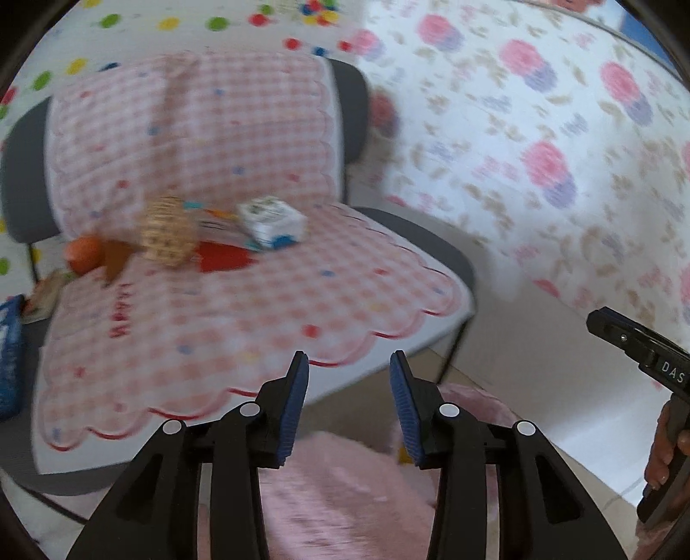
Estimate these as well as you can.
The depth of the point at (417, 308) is 312mm.
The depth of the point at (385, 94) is 617mm.
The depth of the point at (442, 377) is 549mm.
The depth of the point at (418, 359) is 849mm.
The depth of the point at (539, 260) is 512mm.
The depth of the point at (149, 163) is 301mm.
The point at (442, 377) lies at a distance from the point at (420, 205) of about 466mm.
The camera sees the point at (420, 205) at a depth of 708mm.
